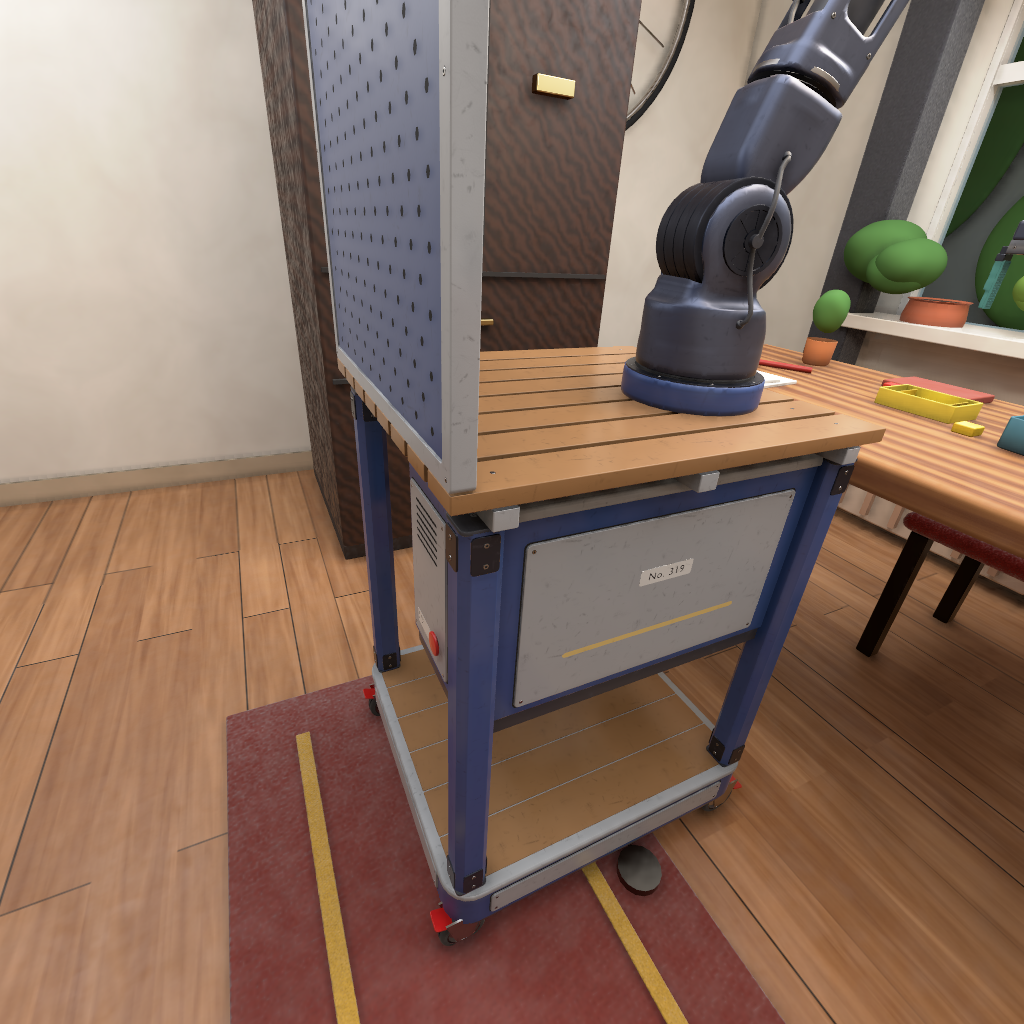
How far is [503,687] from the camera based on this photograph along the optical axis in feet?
2.141

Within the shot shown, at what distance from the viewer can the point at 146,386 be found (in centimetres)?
207.0

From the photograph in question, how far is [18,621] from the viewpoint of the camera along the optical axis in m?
1.482

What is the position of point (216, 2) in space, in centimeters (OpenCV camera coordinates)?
(-94.9, -163.6, 169.1)

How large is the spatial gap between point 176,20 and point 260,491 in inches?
62.42

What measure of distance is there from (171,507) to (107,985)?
5.464 feet

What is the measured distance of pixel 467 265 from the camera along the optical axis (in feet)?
1.228

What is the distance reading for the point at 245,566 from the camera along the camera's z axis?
1773 millimetres

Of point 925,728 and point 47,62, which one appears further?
point 47,62

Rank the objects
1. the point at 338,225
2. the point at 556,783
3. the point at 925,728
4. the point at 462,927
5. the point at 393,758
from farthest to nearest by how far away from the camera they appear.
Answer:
the point at 925,728 → the point at 393,758 → the point at 556,783 → the point at 462,927 → the point at 338,225

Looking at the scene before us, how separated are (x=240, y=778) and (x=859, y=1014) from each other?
3.807ft

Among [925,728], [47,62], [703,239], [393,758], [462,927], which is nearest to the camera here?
[703,239]

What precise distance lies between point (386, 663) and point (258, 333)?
1643 mm

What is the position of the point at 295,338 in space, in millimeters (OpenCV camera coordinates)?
(-914, -733, 2224)

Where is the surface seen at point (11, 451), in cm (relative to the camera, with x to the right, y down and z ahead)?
(-187.8, -22.7, 197.6)

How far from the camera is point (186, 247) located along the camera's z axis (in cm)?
193.3

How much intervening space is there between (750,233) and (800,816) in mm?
1124

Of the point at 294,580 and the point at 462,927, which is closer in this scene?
the point at 462,927

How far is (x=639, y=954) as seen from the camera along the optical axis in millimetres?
856

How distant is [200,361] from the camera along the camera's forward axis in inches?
83.13

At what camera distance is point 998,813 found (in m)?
1.132

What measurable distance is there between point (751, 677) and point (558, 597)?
0.496 m
